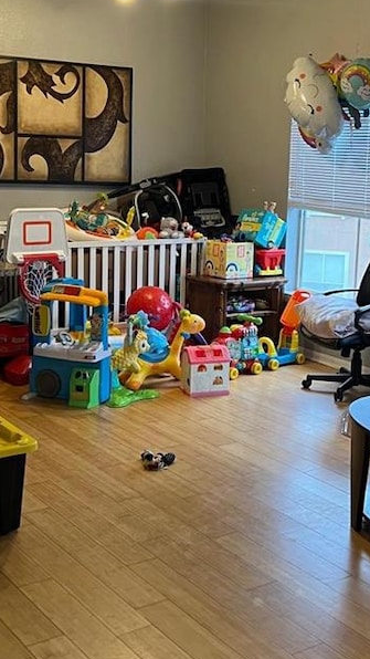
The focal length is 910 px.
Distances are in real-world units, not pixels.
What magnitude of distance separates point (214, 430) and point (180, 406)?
1.70 ft

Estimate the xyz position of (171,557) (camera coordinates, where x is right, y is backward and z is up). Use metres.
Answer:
(-0.05, -3.38, -0.84)

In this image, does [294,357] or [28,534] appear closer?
[28,534]

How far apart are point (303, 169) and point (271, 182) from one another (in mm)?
412

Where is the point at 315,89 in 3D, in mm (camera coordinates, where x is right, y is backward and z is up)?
(850, -5813, 1567)

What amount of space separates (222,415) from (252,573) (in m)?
2.01

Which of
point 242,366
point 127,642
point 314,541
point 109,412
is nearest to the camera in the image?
point 127,642

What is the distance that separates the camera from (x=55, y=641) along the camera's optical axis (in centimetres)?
280

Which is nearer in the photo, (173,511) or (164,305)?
(173,511)

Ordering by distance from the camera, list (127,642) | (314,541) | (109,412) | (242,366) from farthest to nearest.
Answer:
(242,366), (109,412), (314,541), (127,642)

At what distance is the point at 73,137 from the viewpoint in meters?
6.92

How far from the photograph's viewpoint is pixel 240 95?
7161mm

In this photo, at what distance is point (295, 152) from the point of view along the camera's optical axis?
666 cm

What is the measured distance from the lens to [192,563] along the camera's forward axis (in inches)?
131

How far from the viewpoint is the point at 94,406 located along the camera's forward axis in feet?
17.4

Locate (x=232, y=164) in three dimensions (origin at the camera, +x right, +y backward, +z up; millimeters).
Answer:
(390, -7371, 1357)

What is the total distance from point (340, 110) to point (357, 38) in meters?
0.54

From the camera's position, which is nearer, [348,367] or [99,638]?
[99,638]

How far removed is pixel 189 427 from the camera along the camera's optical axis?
4.98m

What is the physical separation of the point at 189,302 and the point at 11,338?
4.71ft

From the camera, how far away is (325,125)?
19.2 ft

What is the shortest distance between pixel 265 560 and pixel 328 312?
8.18ft

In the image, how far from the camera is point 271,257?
6568 millimetres
